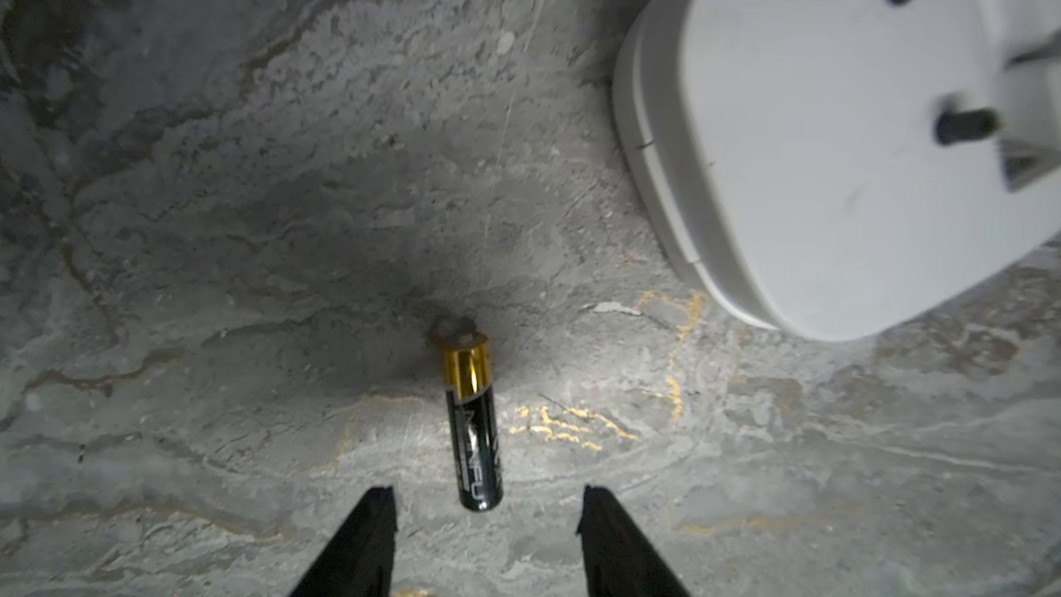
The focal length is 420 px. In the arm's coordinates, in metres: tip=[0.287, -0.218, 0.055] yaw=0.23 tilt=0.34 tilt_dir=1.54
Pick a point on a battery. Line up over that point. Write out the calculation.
Battery: pixel (464, 345)
Going straight down, the gripper lands at: (482, 446)
Error right in the picture ≈ -0.005 m
Error up in the picture ≈ 0.028 m
Picture right, in the arm's axes = (cos(yaw), sin(yaw)) = (cos(0.23), sin(0.23)) = (0.974, 0.228)
Picture up, in the arm's axes = (-sin(yaw), cos(yaw)) = (-0.228, 0.974)
Move = error right × picture right + error up × picture up = -0.005 × (0.974, 0.228) + 0.028 × (-0.228, 0.974) = (-0.011, 0.026) m
Target = tip + move = (0.287, -0.218) + (-0.011, 0.026) = (0.276, -0.192) m
Length of the move = √((-0.011)² + 0.026²) = 0.028 m
Already lined up (within 0.02 m)? 0.028 ≥ 0.02, so no
